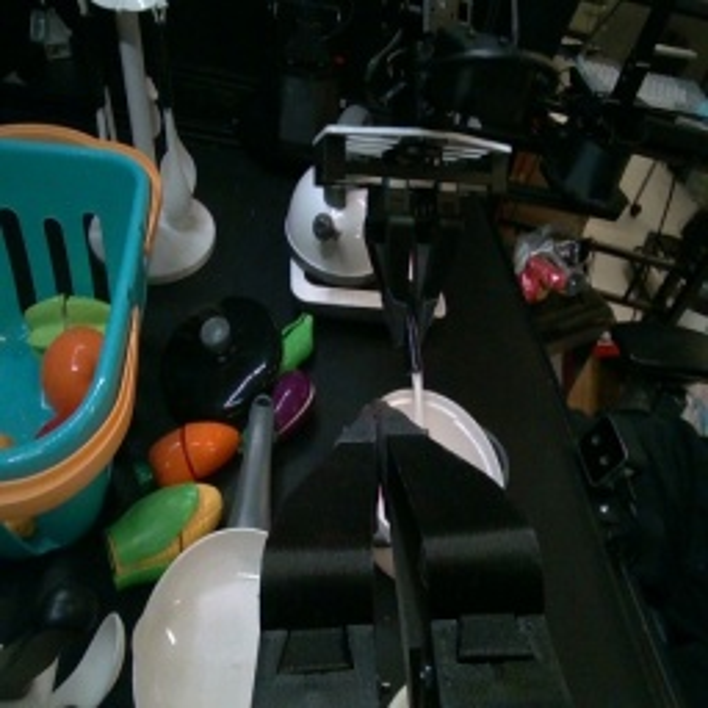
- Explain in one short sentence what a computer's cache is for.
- A cache keeps frequently used data close at hand so the computer can get to it faster.
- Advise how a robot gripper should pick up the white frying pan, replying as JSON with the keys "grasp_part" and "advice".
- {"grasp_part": "handle", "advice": "Close the gripper firmly around the handle, then lift slowly and keep the pan level."}
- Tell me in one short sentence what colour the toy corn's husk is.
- The toy corn's husk is green.
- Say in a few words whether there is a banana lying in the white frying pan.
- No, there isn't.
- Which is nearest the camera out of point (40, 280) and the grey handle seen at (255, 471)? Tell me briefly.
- The grey handle seen at (255, 471).
